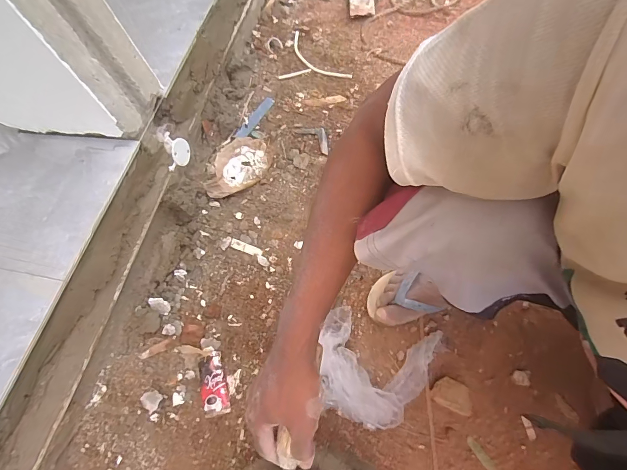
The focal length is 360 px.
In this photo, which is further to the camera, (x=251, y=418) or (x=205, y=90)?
(x=205, y=90)

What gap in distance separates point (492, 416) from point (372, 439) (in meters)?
0.21

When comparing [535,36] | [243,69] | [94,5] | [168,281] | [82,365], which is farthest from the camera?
[243,69]

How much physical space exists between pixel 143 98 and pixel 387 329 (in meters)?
0.65

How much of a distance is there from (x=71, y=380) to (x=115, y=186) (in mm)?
349

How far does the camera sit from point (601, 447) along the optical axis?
336 mm

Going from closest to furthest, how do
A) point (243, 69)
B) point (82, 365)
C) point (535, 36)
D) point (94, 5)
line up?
point (535, 36) → point (94, 5) → point (82, 365) → point (243, 69)

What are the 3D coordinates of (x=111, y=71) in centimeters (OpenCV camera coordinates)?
(-36.1, -29.2, 64.0)

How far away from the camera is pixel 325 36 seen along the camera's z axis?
1099 millimetres

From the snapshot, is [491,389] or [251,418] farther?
[491,389]

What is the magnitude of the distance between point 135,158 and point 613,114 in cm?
74.3

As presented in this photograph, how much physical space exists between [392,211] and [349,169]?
6.2 centimetres

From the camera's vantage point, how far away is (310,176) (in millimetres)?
843

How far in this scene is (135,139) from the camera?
709 millimetres

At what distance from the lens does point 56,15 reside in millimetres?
514

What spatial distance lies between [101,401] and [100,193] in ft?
1.29

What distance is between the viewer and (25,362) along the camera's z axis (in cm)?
54.3

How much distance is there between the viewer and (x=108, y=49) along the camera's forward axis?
604mm

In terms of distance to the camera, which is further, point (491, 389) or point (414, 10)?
point (414, 10)

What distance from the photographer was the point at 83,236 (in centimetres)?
61.9

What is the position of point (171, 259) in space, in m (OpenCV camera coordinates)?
(-0.301, 0.052, 0.761)

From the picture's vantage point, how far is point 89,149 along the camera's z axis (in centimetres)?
70.9

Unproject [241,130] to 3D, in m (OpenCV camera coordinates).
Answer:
(-0.188, -0.274, 0.939)
